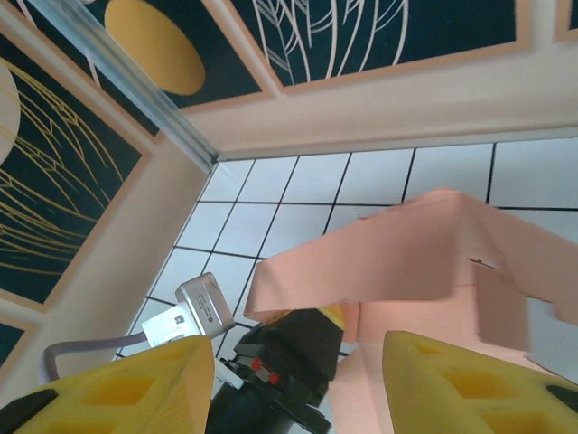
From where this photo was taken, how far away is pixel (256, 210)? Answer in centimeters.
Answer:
In this image, the depth of pixel (256, 210) is roughly 60.3 cm.
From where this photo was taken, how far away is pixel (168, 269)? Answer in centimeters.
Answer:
In this image, the depth of pixel (168, 269) is roughly 63.1 cm.
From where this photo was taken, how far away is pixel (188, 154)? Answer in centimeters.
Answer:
In this image, the depth of pixel (188, 154) is roughly 76.4 cm.
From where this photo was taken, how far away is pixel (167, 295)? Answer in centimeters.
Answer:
In this image, the depth of pixel (167, 295) is roughly 59.7 cm.
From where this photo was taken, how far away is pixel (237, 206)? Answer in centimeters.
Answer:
In this image, the depth of pixel (237, 206) is roughly 63.3 cm.
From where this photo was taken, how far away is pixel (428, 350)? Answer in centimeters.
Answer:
In this image, the depth of pixel (428, 350) is roughly 7.9 cm.
